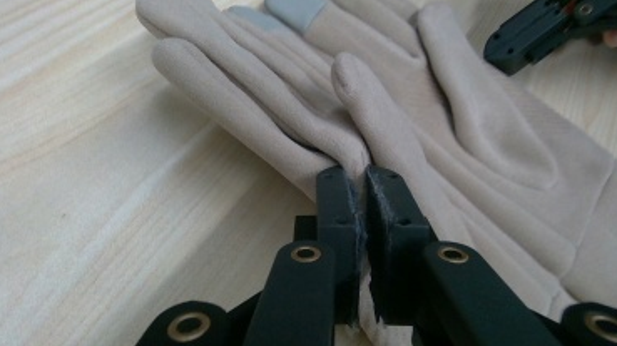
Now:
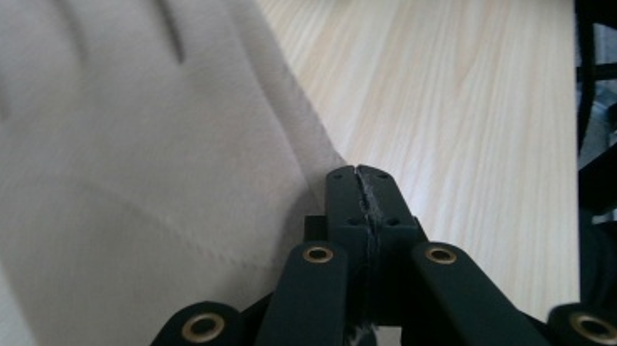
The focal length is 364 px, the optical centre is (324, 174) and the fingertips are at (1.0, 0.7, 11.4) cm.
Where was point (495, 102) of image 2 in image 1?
[613, 147]
